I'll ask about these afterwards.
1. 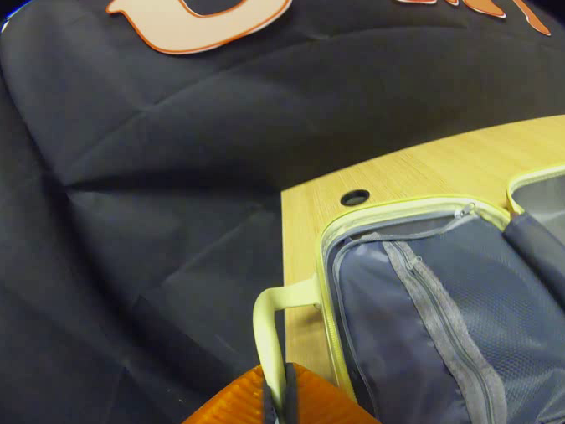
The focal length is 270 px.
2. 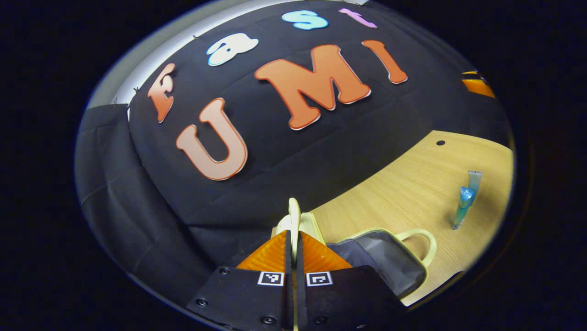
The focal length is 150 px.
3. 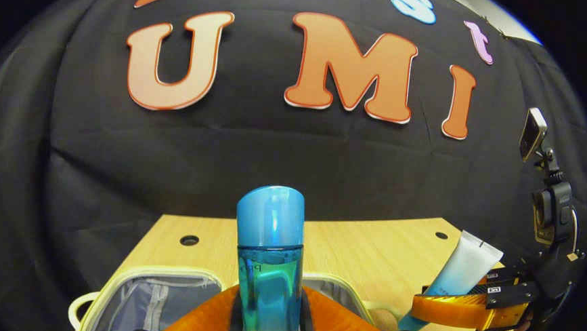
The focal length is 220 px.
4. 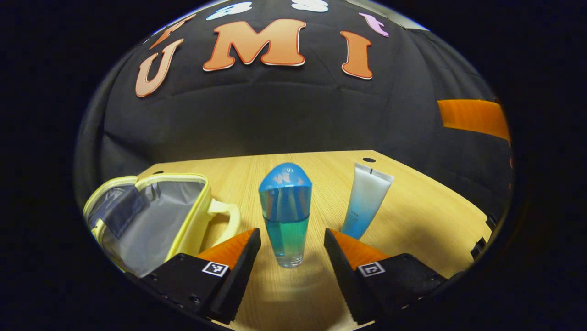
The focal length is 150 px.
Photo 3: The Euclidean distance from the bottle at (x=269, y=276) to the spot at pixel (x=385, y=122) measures 62.7 centimetres.
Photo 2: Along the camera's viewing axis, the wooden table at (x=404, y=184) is 49.3 centimetres out.
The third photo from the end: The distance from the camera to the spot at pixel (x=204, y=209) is 65.5 centimetres.
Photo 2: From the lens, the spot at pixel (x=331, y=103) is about 50.6 centimetres away.
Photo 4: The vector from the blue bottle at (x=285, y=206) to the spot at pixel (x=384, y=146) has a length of 80.2 centimetres.
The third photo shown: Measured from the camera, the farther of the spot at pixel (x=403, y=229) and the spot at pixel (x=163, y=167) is the spot at pixel (x=403, y=229).
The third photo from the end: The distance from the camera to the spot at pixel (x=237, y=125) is 52.1 centimetres.
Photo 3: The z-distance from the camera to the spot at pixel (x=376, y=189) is 69.9 centimetres.
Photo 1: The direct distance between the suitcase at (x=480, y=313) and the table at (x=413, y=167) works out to 42.7 centimetres.
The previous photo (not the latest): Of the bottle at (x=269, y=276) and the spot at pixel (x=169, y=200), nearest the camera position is the bottle at (x=269, y=276).
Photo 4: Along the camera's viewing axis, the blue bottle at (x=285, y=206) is 9.5 centimetres out.
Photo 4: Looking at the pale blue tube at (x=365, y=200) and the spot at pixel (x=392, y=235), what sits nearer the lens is the pale blue tube at (x=365, y=200).
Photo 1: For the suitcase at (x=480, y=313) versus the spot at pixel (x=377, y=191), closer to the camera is the suitcase at (x=480, y=313).
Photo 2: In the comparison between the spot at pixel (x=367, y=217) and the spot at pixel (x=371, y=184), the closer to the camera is the spot at pixel (x=367, y=217).
